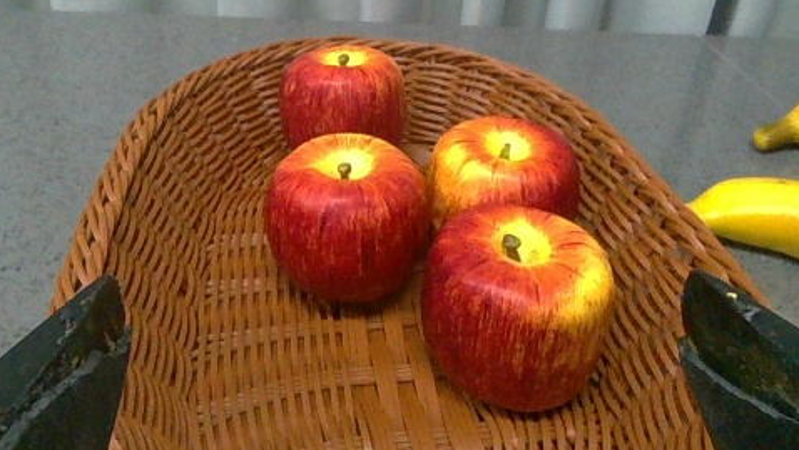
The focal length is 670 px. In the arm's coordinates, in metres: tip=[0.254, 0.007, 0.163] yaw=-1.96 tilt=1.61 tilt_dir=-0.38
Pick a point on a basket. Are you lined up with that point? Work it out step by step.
Basket: pixel (281, 412)
Where the gripper would land if lowered straight down: below the picture
Offset right in the picture ≈ -0.022 m
Offset up in the picture ≈ 0.088 m
Picture right, in the arm's axes = (cos(yaw), sin(yaw)) = (cos(-1.96), sin(-1.96)) = (-0.379, -0.925)
Picture up, in the arm's axes = (-sin(yaw), cos(yaw)) = (0.925, -0.379)
Move = offset right × picture right + offset up × picture up = -0.022 × (-0.379, -0.925) + 0.088 × (0.925, -0.379) = (0.090, -0.013) m
Target = tip + move = (0.254, 0.007) + (0.090, -0.013) = (0.344, -0.006) m
Length of the move = √(0.090² + (-0.013)²) = 0.091 m
Lined up (within 0.02 m)? 0.091 ≥ 0.02, so no
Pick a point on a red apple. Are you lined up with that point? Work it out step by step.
Red apple: pixel (340, 89)
Where the gripper would land if lowered straight down: below the picture
Offset right in the picture ≈ -0.002 m
Offset up in the picture ≈ 0.232 m
Picture right, in the arm's axes = (cos(yaw), sin(yaw)) = (cos(-1.96), sin(-1.96)) = (-0.379, -0.925)
Picture up, in the arm's axes = (-sin(yaw), cos(yaw)) = (0.925, -0.379)
Move = offset right × picture right + offset up × picture up = -0.002 × (-0.379, -0.925) + 0.232 × (0.925, -0.379) = (0.215, -0.086) m
Target = tip + move = (0.254, 0.007) + (0.215, -0.086) = (0.469, -0.079) m
Length of the move = √(0.215² + (-0.086)²) = 0.232 m
Lined up (within 0.02 m)? 0.232 ≥ 0.02, so no
